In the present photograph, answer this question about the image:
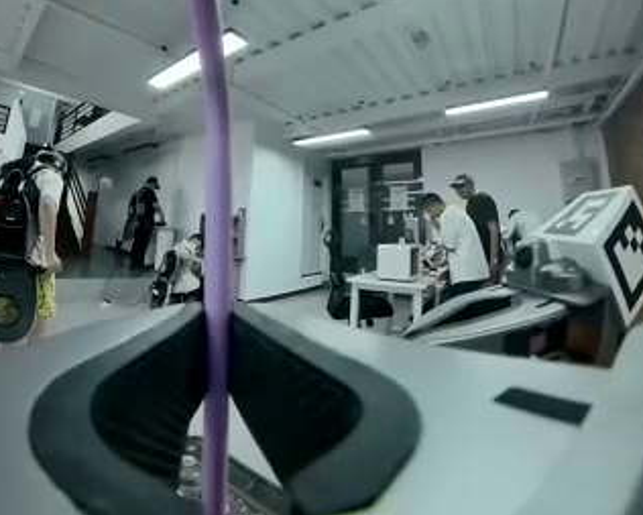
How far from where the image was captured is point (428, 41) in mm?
2530

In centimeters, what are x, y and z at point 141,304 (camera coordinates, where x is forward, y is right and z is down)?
(367.2, -226.6, 73.8)

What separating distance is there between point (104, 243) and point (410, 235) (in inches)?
221.00

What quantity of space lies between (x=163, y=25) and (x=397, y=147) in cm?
433.6

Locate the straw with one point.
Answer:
(212, 208)

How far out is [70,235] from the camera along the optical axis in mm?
4565

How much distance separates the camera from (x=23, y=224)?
1043mm

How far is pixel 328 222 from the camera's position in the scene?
231.44 inches

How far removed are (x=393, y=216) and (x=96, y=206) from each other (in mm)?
5807

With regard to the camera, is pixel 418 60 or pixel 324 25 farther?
pixel 418 60

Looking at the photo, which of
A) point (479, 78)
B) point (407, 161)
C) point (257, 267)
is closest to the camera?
point (479, 78)

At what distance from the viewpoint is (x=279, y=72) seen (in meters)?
2.957

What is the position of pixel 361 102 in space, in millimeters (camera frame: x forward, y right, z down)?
(3976, 642, -2056)

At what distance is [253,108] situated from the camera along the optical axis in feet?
12.990

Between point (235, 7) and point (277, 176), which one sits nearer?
point (235, 7)

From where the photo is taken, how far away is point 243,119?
4.234 metres

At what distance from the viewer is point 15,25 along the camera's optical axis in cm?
129.6

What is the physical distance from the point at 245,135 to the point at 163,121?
4.334 feet
